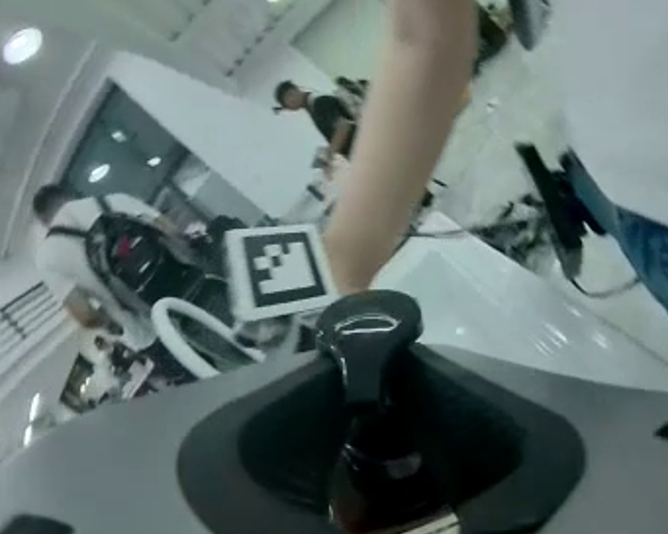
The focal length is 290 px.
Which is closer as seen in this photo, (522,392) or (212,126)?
(522,392)

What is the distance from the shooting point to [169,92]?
3.956 metres

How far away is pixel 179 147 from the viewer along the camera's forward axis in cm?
452.2

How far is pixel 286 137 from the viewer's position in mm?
4492

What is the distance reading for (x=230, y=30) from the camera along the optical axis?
2.840 meters

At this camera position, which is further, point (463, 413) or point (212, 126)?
point (212, 126)

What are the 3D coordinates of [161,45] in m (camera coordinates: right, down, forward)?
(-1.498, -1.730, 1.850)

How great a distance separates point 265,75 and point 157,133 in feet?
6.945

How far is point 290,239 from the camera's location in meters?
0.212

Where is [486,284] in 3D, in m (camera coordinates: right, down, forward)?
(0.273, 0.039, 0.492)

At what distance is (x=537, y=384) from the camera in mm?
64

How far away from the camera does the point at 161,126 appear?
4327 mm

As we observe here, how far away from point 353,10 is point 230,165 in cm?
335.9

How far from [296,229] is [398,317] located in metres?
0.137

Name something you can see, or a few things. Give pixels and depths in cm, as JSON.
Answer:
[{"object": "dark soap dispenser", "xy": [373, 445], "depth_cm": 10.3}]

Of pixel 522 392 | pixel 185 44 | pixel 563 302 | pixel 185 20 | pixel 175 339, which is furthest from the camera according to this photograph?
pixel 185 44

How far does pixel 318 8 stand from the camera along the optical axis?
3.624 metres

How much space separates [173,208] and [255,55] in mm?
2981
